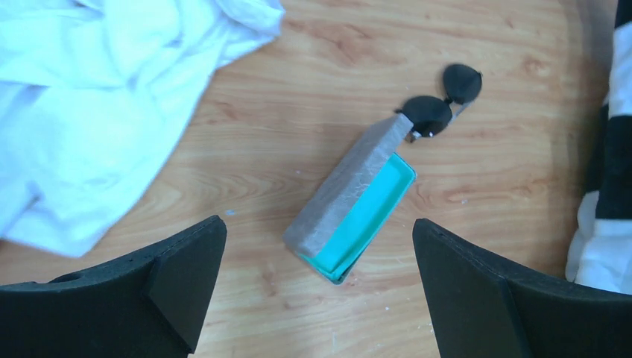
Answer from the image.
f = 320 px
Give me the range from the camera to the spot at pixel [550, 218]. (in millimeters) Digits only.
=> 458
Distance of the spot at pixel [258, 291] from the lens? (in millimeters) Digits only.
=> 323
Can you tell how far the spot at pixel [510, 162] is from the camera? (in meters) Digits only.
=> 0.447
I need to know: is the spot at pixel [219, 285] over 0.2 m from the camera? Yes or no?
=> Yes
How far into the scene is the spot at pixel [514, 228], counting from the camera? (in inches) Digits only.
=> 17.1
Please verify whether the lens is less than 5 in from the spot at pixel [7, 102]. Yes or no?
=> No
